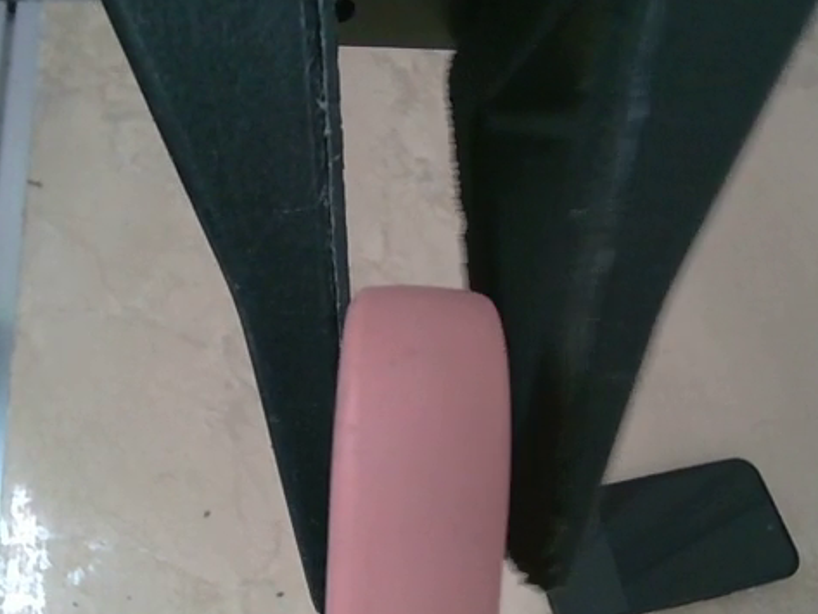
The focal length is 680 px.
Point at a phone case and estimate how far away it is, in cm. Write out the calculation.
Pixel: (415, 509)
Edges: (328, 551), (503, 557)
Apparent span = √((503 - 328)² + (557 - 551)²) = 175 px
Real span ≈ 1.4 cm
Distance from the camera = focal length · real span / apparent span = 680 · 1.4 / 175 = 5.4 cm
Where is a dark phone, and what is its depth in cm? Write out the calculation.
Pixel: (685, 543)
Edges: (648, 476), (679, 604)
Apparent span = √((679 - 648)² + (604 - 476)²) = 132 px
Real span ≈ 7.3 cm
Distance from the camera = focal length · real span / apparent span = 680 · 7.3 / 132 = 37.6 cm
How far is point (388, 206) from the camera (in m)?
0.48
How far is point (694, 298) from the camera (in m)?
0.48
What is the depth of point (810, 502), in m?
0.42
